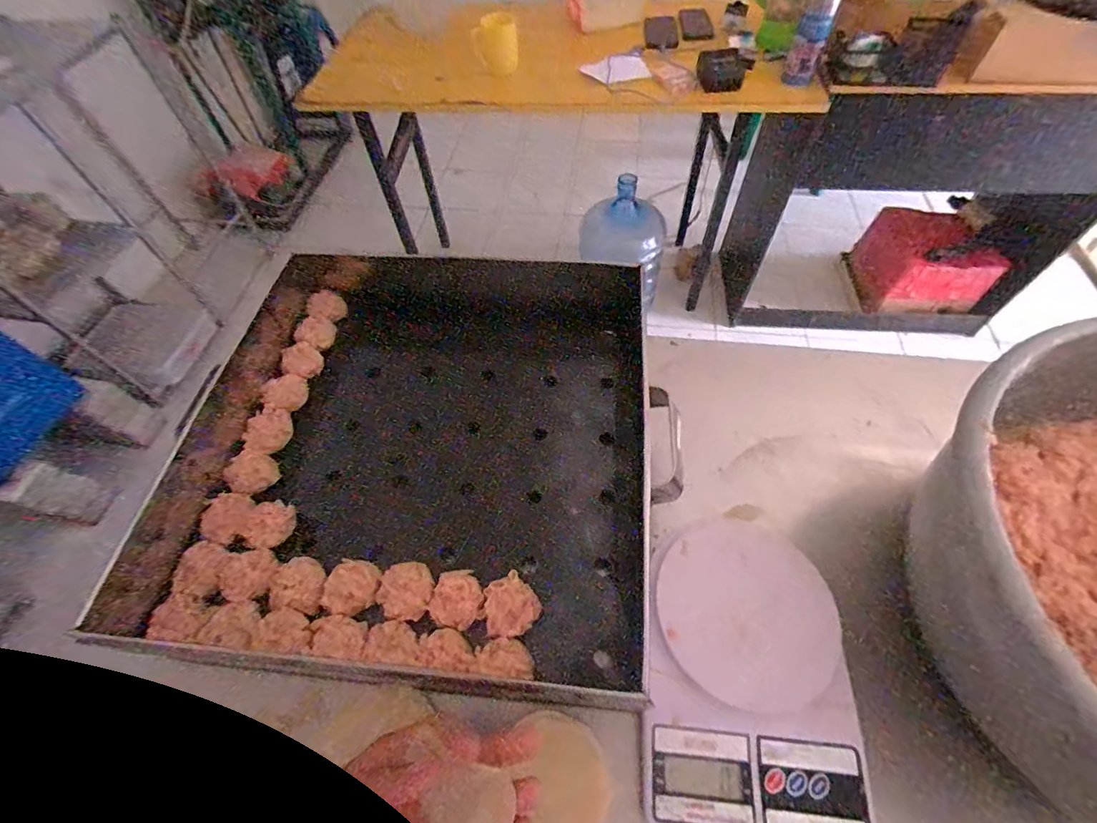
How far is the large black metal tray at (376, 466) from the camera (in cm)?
43.8
